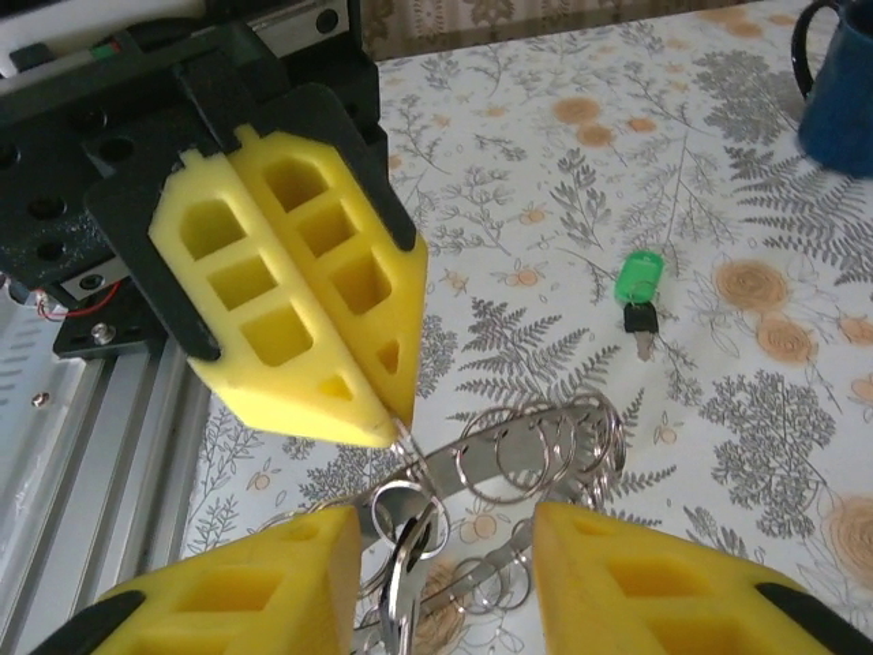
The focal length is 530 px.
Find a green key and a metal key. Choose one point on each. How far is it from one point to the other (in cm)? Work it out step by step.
Green key: pixel (637, 280), depth: about 31.2 cm
Metal key: pixel (641, 314), depth: about 30.2 cm
Offset across the image: about 2.0 cm
Depth offset = 31.2 - 30.2 = 1.0 cm
Distance = sqrt(offset across the image^2 + depth offset^2) = sqrt(2.0^2 + 1.0^2) = 2.2 cm
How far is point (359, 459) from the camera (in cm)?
27.1
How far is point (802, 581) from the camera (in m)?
0.21
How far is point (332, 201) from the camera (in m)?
0.11
